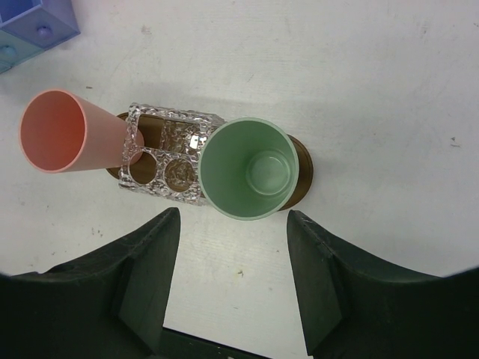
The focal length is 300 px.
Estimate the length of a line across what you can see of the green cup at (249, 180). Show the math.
Real size ≈ 8.6 cm
Opposite edges: (249, 118), (249, 219)
Apparent size = 219 − 118 = 101 px
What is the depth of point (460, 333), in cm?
4.0
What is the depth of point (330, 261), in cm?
8.2
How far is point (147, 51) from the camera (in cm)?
44.6
